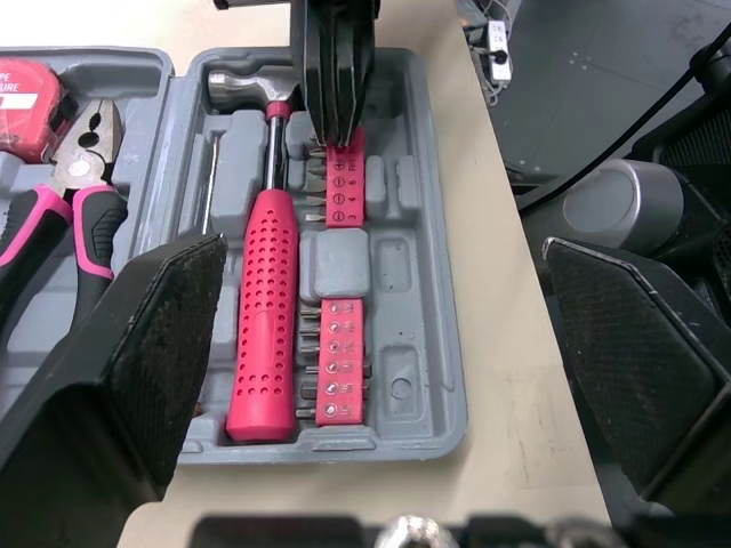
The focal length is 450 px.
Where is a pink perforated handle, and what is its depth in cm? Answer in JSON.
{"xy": [263, 399], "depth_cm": 15.7}
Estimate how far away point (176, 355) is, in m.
0.072
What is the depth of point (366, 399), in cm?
16.5
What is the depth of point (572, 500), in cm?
15.8
